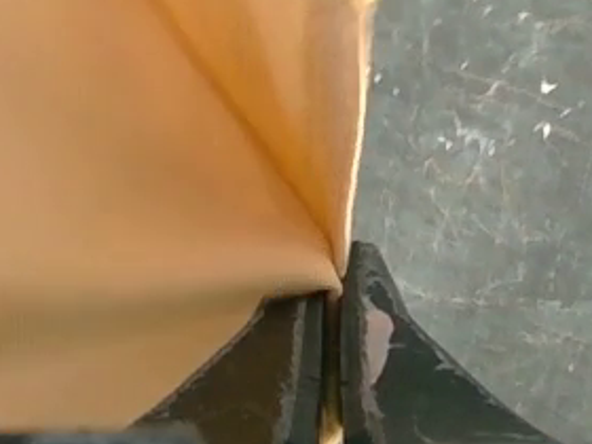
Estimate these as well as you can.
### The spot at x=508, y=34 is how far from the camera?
Somewhere near 48.8 cm.

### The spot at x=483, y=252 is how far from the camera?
Somewhere near 51.6 cm.

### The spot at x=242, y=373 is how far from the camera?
Somewhere near 9.3 cm.

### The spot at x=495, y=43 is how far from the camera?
Somewhere near 48.5 cm.

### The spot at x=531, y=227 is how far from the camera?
Somewhere near 53.1 cm.

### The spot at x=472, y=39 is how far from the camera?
Somewhere near 47.6 cm.

